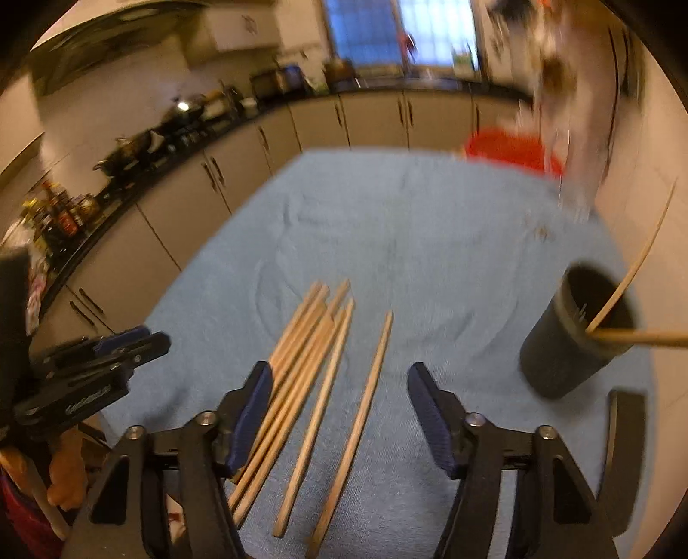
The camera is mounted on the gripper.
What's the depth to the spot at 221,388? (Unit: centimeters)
23.4 cm
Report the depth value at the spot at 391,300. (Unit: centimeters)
26.9 cm
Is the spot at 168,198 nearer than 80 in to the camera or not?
yes
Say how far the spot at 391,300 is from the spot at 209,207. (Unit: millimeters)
1084 mm
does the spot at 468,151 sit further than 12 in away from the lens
yes
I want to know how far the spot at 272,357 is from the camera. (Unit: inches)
9.7 in
